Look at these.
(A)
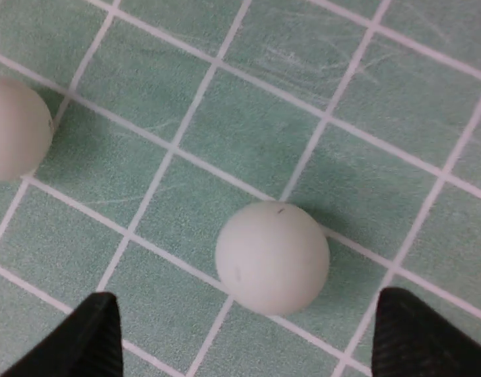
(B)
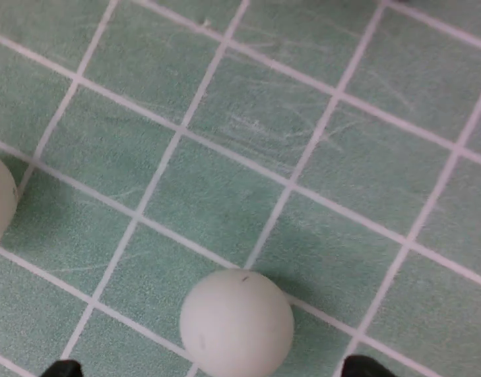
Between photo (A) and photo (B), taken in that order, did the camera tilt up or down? Up.
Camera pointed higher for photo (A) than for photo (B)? No.
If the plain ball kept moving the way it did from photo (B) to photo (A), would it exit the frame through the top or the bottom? The top.
